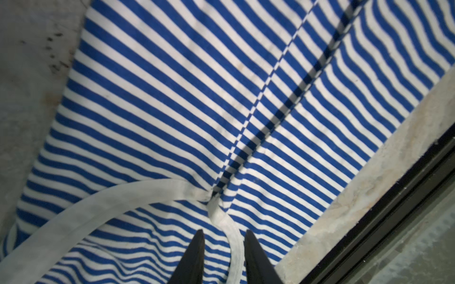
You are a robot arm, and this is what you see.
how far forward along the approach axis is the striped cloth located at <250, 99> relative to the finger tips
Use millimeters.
46 mm along the approach axis.
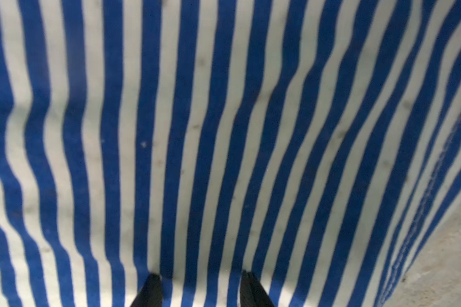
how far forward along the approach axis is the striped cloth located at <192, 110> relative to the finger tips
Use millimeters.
6 mm along the approach axis.
